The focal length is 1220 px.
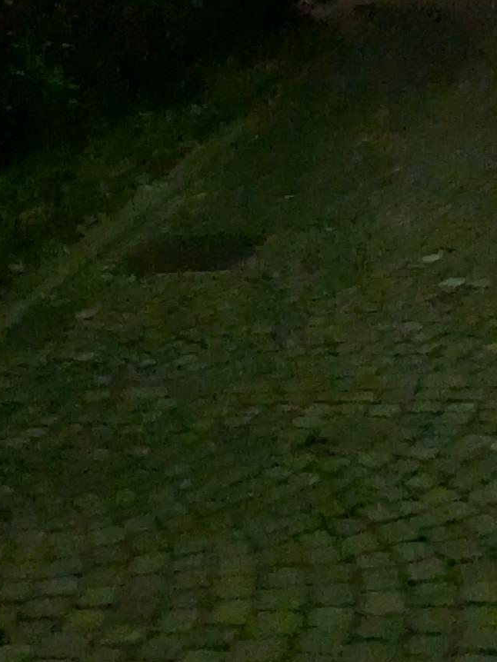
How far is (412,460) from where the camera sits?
3.30 meters

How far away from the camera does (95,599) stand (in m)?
2.83

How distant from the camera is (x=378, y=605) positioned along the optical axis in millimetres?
2641

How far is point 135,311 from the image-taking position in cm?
494

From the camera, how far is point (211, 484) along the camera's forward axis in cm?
332

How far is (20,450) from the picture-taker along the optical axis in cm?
374

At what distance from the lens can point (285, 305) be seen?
4.73 metres
